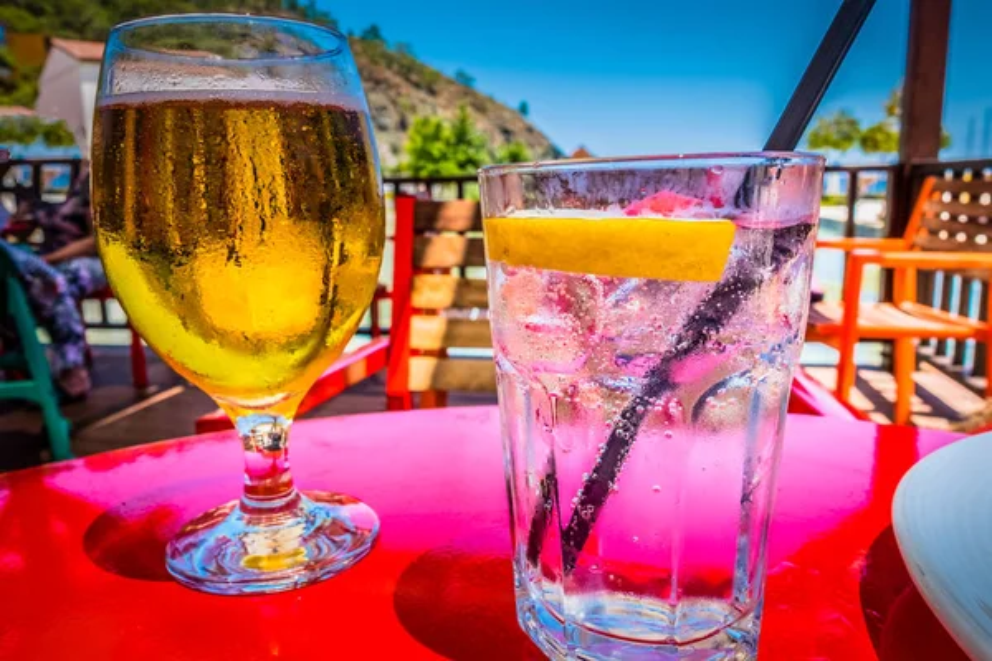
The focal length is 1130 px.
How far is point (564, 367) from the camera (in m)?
0.284
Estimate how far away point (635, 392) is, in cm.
27.5
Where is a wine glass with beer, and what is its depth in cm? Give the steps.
Pixel: (242, 258)
Opposite edges: (217, 15), (276, 590)
Span in pixels = √((276 − 217)² + (590 − 15)²) = 578 px
Actual span ≈ 16.4 cm
Depth = focal length × actual span / span in pixels = 1130 × 16.4 / 578 = 32.1 cm
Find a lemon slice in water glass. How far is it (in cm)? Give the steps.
Pixel: (614, 247)
Opposite edges: (488, 240), (729, 250)
Span in pixels = √((729 − 488)² + (250 − 240)²) = 241 px
Actual span ≈ 5.7 cm
Depth = focal length × actual span / span in pixels = 1130 × 5.7 / 241 = 26.7 cm
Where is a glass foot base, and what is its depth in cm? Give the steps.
Pixel: (271, 544)
Opposite edges: (166, 564), (377, 526)
Span in pixels = √((377 − 166)² + (564 − 526)²) = 214 px
Actual span ≈ 6.3 cm
Depth = focal length × actual span / span in pixels = 1130 × 6.3 / 214 = 33.3 cm
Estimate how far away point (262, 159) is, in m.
0.314
